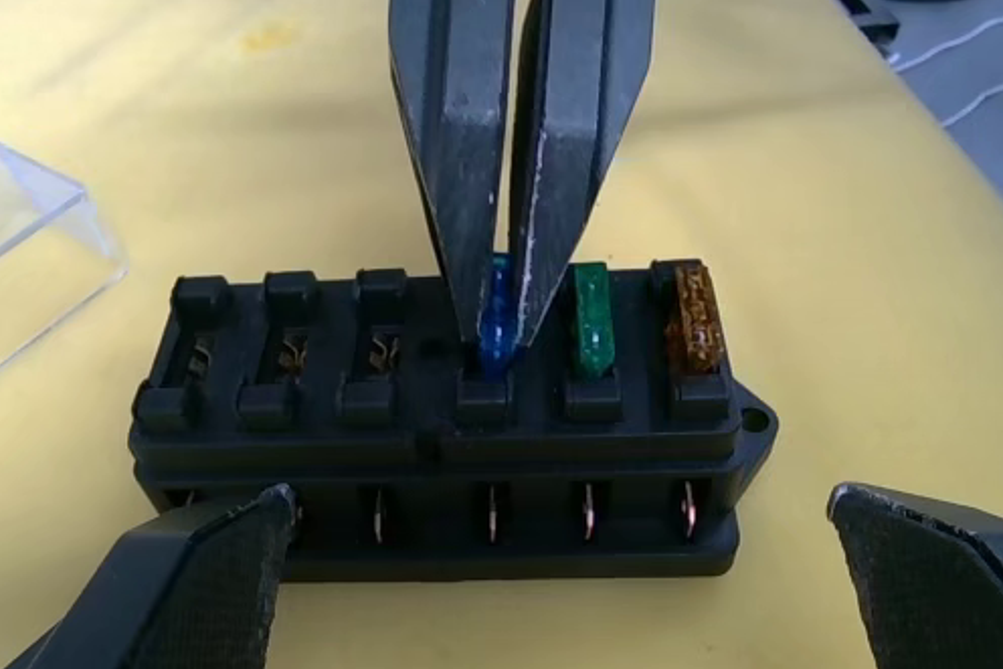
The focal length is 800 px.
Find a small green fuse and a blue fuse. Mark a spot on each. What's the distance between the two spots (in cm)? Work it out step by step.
Small green fuse: at (595, 338), depth ≈ 11.2 cm
Blue fuse: at (496, 348), depth ≈ 11.2 cm
Gap across the image ≈ 1.4 cm
Depth gap = 11.2 - 11.2 = 0.0 cm
Distance = √(gap across the image² + depth gap²) = √(1.4² + 0.0²) = 1.4 cm
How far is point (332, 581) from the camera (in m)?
0.13
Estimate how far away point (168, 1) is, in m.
0.26
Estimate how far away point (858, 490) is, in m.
0.10
